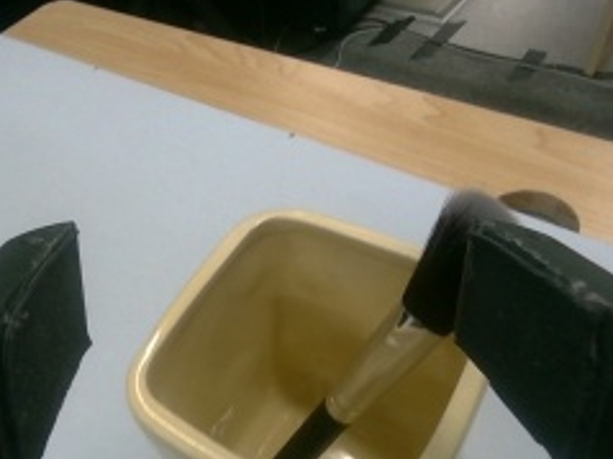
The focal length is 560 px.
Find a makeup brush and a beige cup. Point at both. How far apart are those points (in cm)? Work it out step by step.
Makeup brush: at (419, 319), depth ≈ 14.5 cm
Beige cup: at (296, 288), depth ≈ 20.2 cm
Gap across the image ≈ 2.6 cm
Depth gap = 20.2 - 14.5 = 5.7 cm
Distance = √(gap across the image² + depth gap²) = √(2.6² + 5.7²) = 6.3 cm
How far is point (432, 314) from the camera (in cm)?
13.3
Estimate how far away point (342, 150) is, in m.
0.384
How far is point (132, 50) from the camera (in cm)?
51.6
